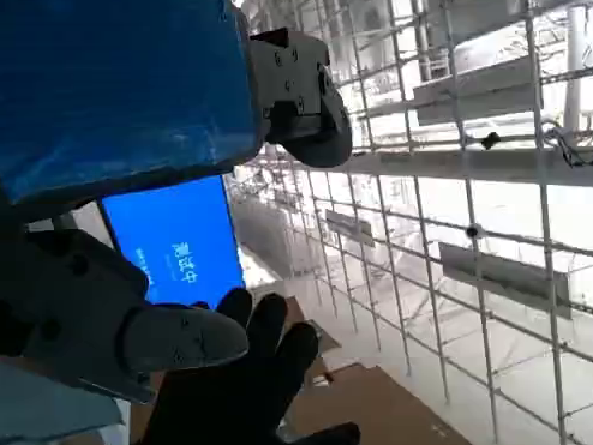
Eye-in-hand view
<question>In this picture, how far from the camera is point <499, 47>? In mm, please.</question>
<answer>Somewhere near 2621 mm.</answer>
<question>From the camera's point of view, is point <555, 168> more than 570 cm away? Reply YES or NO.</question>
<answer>NO</answer>
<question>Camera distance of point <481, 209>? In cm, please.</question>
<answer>It's roughly 310 cm from the lens.</answer>
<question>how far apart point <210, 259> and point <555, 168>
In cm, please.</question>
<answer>My estimate is 177 cm.</answer>
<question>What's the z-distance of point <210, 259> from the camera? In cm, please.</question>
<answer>Point <210, 259> sits about 137 cm away.</answer>
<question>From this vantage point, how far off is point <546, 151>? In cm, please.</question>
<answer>Point <546, 151> sits about 234 cm away.</answer>
